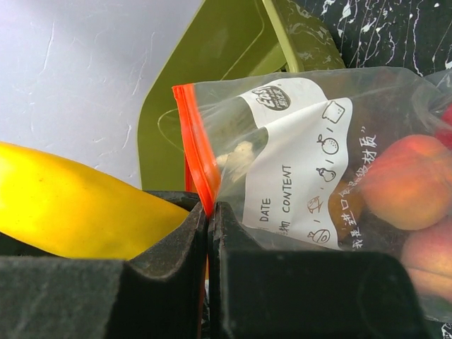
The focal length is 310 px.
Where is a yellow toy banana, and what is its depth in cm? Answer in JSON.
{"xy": [51, 201], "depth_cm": 10.9}
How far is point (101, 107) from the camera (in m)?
0.69
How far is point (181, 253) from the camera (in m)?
0.08
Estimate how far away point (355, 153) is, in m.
0.18
